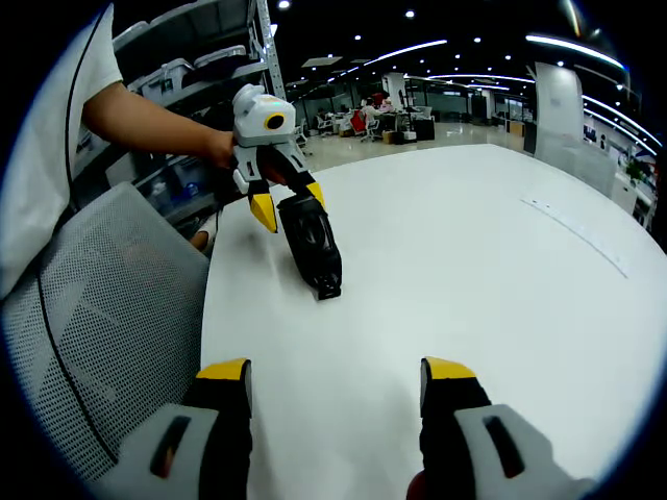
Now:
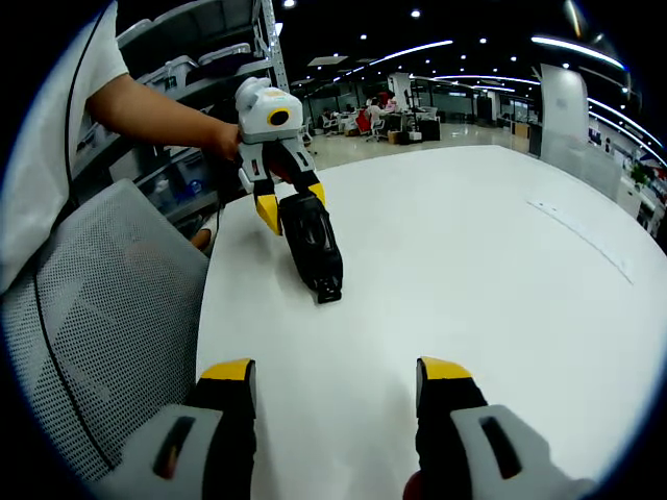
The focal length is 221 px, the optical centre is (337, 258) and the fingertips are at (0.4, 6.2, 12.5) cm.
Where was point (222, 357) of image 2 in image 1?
[220, 357]
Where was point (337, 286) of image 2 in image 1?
[336, 283]
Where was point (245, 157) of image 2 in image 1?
[240, 159]
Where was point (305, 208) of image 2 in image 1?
[304, 210]
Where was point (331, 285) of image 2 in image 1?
[331, 282]
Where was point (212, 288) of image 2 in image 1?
[212, 288]
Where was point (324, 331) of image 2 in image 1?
[323, 330]
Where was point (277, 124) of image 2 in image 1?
[273, 128]
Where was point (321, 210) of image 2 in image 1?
[320, 211]
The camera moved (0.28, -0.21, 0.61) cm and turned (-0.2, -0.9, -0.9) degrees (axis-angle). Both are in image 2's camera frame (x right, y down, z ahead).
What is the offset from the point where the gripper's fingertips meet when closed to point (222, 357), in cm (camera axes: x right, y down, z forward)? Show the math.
Match in image 1: (220, 357)
Lens distortion: too large to triangulate
Depth ≈ 17.5 cm
Right of the camera ≈ -10.9 cm
Down from the camera ≈ 9.5 cm
Offset = (right, down, depth) − fingertips = (-10.9, 9.5, 17.5) − (0.4, 6.2, 12.5) = (-11.3, 3.3, 5.0) cm
Would the fingertips close on that exact spot? no
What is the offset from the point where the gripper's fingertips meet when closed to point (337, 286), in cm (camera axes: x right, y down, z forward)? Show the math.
Match in image 1: (336, 283)
Lens distortion: small
With the camera's turn undone = (336, 283) rotated by (0.2, 0.9, 0.9) degrees = (339, 282)
Disparity in y = 282 − 286 = -4 px, too small to triangulate
Depth ≈ 20.9 cm
Right of the camera = (x − centre x) × depth / focal length = (337 − 337) × 20.9 / 221 = 0.0 cm
Down from the camera = (y − centre y) × depth / focal length = (286 − 258) × 20.9 / 221 = 2.6 cm
Offset = (right, down, depth) − fingertips = (0.0, 2.6, 20.9) − (0.4, 6.2, 12.5) = (-0.4, -3.6, 8.4) cm
Would the fingertips close on that exact spot? no
